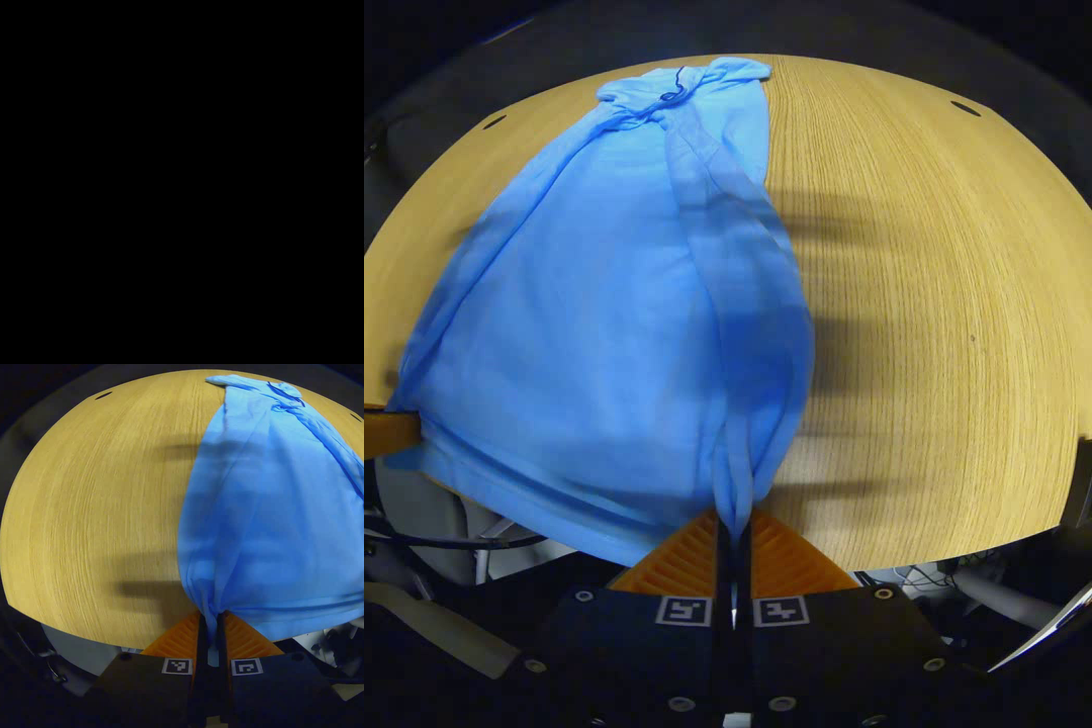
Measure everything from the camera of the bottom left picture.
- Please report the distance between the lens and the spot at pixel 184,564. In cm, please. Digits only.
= 15
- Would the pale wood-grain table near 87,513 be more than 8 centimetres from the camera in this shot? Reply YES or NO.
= YES
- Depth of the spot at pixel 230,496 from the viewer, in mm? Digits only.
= 148
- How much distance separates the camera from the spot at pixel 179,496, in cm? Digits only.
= 16
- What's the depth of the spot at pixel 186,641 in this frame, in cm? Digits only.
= 10
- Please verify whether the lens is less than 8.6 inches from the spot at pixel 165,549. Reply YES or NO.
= YES
